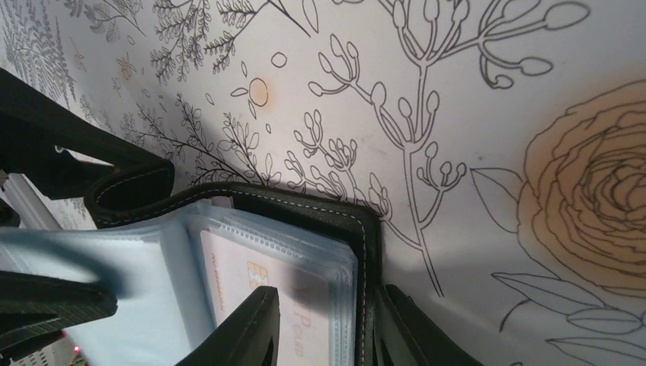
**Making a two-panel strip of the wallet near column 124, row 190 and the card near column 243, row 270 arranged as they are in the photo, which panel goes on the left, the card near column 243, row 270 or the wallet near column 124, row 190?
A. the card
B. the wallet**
B

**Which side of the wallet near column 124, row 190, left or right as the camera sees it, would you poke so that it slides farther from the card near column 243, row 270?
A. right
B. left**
A

